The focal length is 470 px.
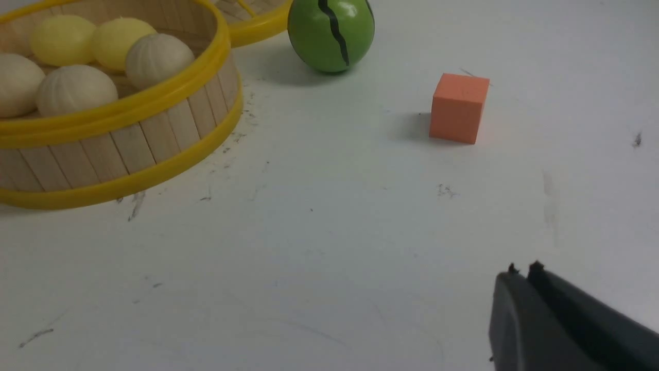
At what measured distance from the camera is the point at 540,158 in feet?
1.060

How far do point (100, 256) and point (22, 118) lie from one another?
0.115 m

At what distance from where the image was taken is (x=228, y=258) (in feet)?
0.903

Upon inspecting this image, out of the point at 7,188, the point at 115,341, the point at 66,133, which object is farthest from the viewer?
the point at 7,188

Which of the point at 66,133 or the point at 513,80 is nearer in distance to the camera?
the point at 66,133

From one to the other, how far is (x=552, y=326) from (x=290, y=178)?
0.823 ft

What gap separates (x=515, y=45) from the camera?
17.47 inches

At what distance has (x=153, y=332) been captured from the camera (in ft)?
0.795

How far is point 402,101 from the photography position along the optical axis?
386 mm

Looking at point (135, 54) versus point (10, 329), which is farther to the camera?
point (135, 54)

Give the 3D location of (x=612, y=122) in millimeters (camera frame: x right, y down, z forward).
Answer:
(202, -53, 348)

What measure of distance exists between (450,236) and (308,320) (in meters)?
0.098

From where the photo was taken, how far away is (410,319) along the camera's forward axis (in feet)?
0.786

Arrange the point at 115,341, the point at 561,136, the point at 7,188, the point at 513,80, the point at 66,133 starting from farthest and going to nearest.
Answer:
the point at 513,80, the point at 561,136, the point at 7,188, the point at 66,133, the point at 115,341

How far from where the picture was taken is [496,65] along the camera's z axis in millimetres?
420

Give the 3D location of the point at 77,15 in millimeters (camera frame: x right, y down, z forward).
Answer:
(-223, -152, 400)

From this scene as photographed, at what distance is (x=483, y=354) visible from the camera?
8.81 inches

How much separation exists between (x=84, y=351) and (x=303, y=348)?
0.365 ft

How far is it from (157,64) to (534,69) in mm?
310

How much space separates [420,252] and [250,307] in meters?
0.100

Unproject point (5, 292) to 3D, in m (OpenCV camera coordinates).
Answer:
(-0.190, 0.056, 0.266)

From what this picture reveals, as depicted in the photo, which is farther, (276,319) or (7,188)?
(7,188)

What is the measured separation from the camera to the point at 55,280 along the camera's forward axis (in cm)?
27.1
